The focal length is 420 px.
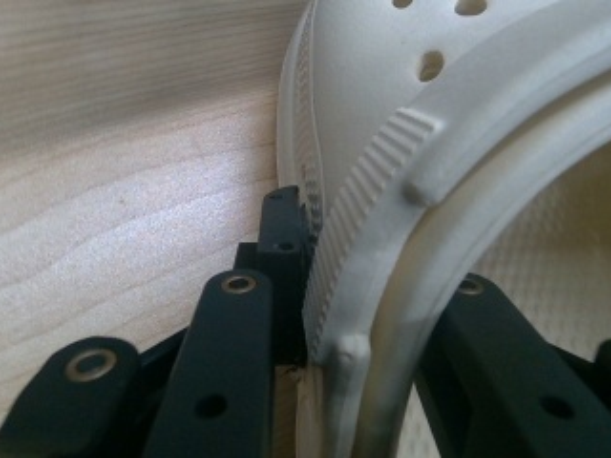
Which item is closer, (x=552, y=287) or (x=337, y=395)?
(x=337, y=395)

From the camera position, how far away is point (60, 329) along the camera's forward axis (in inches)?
4.45

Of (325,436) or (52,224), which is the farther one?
(52,224)

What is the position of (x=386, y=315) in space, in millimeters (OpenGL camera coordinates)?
(14, -15, -70)

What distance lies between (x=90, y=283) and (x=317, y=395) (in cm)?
7.9

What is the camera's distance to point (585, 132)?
0.201 feet

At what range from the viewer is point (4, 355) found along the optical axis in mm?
108

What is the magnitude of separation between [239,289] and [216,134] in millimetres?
83

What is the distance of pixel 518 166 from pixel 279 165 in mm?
93

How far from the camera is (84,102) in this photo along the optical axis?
0.132m

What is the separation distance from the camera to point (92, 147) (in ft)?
0.423

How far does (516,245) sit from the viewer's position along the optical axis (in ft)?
0.544

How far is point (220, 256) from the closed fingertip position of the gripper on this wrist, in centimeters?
4.2

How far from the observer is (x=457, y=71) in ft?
0.213

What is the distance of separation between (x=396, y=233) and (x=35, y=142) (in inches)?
4.56

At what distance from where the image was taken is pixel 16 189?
0.119m

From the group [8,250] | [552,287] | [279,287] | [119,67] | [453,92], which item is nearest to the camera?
[453,92]

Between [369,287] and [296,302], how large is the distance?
0.072 ft

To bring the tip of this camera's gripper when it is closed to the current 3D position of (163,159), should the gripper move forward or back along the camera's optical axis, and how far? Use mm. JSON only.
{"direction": "forward", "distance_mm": 23}

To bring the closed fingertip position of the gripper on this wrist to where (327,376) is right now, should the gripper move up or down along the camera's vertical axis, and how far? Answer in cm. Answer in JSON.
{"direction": "down", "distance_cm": 2.4}

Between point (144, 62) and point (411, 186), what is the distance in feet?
0.389

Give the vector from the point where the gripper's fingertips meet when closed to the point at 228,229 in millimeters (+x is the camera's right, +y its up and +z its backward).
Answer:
(-34, 2, -24)

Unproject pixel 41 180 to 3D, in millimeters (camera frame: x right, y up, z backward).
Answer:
(-79, 14, -122)

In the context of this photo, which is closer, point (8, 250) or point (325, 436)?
point (325, 436)

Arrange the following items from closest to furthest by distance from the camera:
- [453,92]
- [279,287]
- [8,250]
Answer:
[453,92], [279,287], [8,250]

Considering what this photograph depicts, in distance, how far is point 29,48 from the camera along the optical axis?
0.429 ft

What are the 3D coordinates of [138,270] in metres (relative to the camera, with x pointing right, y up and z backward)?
(-0.050, -0.012, -0.123)
